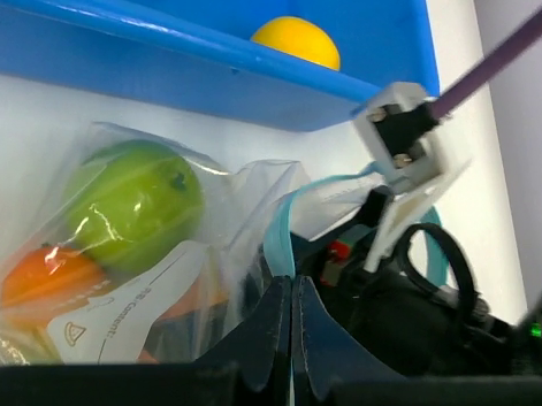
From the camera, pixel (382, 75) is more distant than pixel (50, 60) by 0.133 meters.
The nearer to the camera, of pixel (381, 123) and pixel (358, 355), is pixel (358, 355).
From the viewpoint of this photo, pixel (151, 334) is 0.227 meters away.
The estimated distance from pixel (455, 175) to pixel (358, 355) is 0.104 meters.
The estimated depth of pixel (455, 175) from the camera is 0.165 meters.
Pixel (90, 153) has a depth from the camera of 0.311 meters.
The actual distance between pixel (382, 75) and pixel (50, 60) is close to 0.265 meters.
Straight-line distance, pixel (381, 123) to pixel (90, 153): 0.218 meters.
